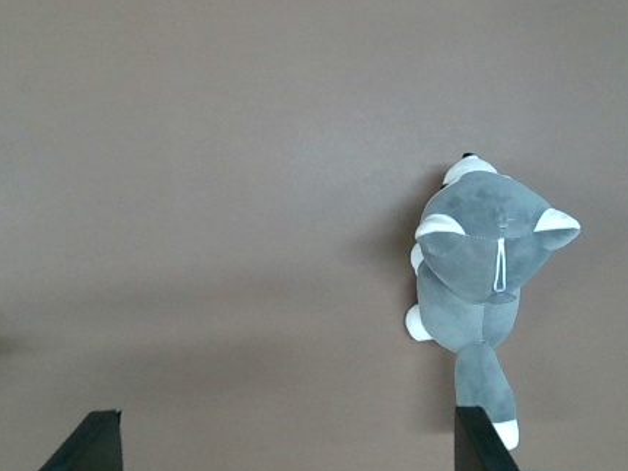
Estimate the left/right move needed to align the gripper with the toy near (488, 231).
right: 150 mm
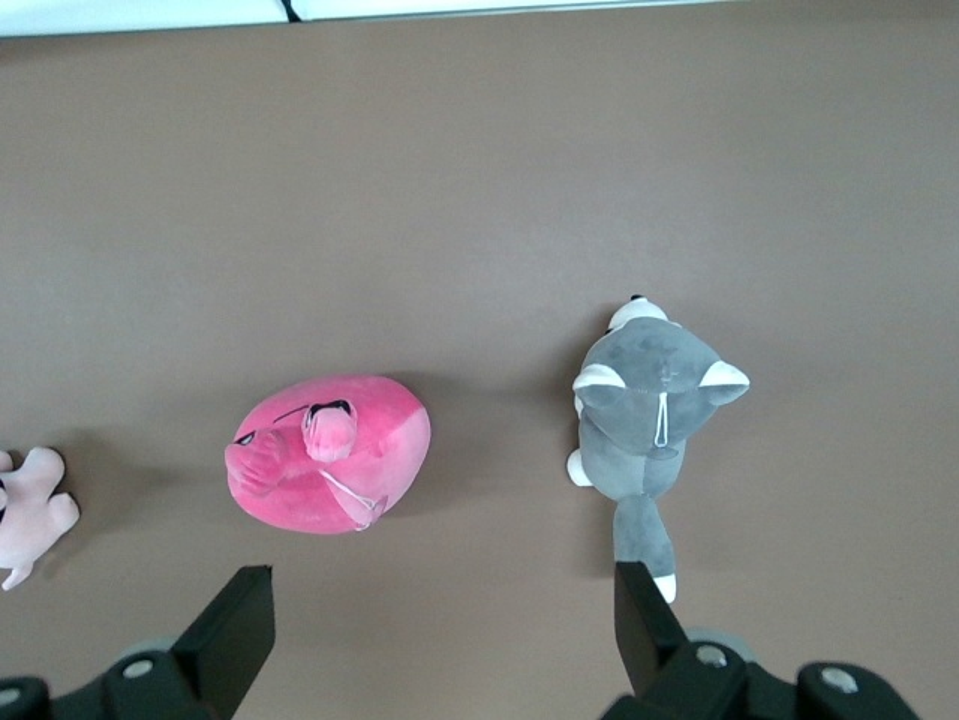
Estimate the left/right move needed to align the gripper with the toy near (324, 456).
left: 108 mm
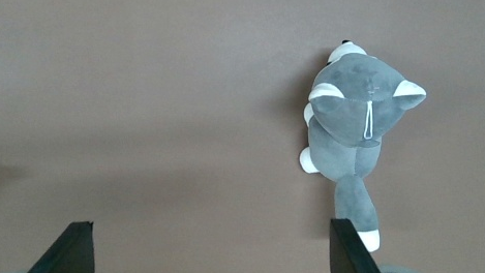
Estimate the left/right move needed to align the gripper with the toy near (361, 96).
right: 159 mm
